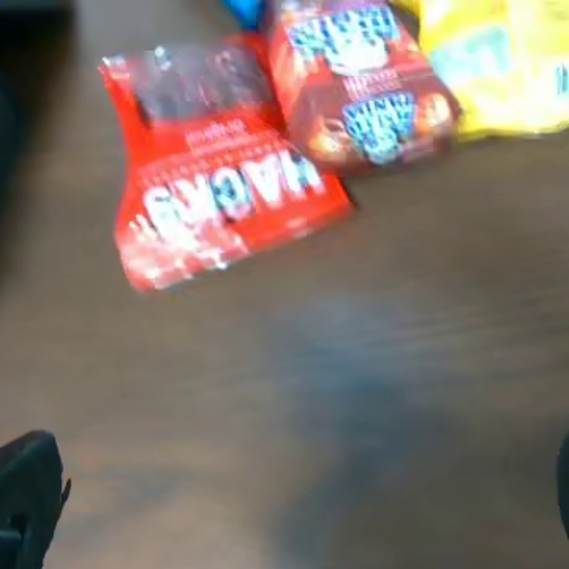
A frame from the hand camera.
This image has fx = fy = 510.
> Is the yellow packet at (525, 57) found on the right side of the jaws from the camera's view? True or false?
True
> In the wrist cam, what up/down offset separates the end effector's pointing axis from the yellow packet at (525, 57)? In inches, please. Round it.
3 in up
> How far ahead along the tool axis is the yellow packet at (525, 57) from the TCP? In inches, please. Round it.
About 9 in
